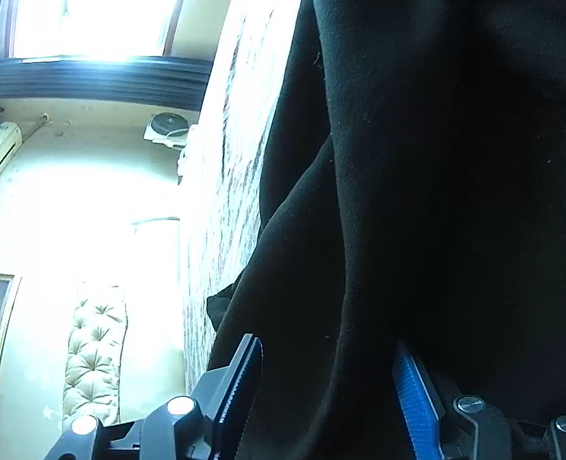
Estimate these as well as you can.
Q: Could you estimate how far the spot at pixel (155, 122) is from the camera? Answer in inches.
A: 106.3in.
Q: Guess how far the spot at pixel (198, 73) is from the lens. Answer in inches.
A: Maybe 108.2in.
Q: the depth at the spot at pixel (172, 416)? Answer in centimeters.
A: Its depth is about 7.3cm.
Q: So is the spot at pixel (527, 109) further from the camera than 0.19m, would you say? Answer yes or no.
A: No.
